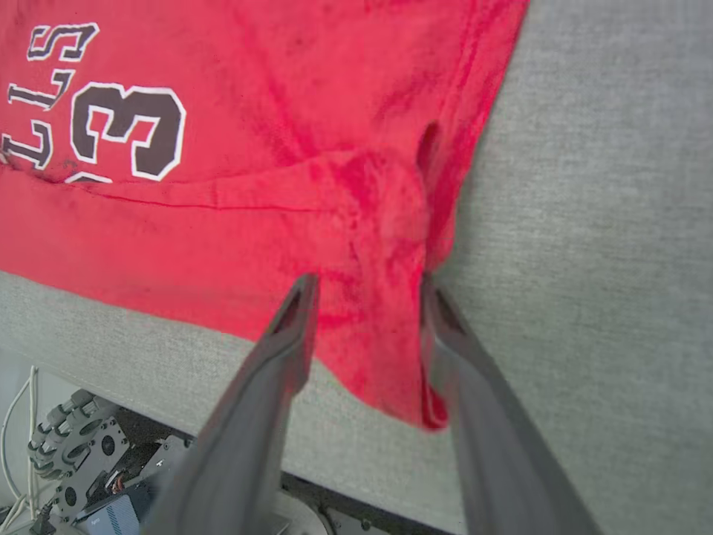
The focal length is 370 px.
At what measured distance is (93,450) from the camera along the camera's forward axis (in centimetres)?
48.2

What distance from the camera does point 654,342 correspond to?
0.354 feet

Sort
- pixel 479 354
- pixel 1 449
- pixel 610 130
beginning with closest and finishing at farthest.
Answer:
pixel 479 354 → pixel 610 130 → pixel 1 449

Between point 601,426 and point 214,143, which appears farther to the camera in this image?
point 214,143

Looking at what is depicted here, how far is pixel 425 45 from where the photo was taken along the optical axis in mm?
127

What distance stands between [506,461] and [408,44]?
133mm

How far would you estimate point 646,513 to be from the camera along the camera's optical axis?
108mm

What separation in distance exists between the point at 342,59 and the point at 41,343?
0.257m

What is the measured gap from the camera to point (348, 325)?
138 millimetres

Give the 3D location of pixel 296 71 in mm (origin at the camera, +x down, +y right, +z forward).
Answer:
(-81, -25, 149)

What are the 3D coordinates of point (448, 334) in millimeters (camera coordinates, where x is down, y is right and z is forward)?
(16, 22, 86)

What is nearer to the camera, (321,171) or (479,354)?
(479,354)

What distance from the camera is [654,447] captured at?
0.108 metres

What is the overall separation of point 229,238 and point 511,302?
0.369 feet

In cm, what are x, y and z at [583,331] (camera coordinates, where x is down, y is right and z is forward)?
(2.1, 7.3, 11.4)

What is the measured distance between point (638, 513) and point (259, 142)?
191 mm

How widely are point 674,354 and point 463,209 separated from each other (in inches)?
3.09

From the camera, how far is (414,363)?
0.120 meters

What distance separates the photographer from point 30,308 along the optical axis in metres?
0.236

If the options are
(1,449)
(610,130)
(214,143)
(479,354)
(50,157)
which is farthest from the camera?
(1,449)

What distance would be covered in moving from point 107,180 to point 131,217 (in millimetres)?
33

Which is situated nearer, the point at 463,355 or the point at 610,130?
the point at 463,355

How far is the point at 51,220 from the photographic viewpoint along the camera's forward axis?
190 mm
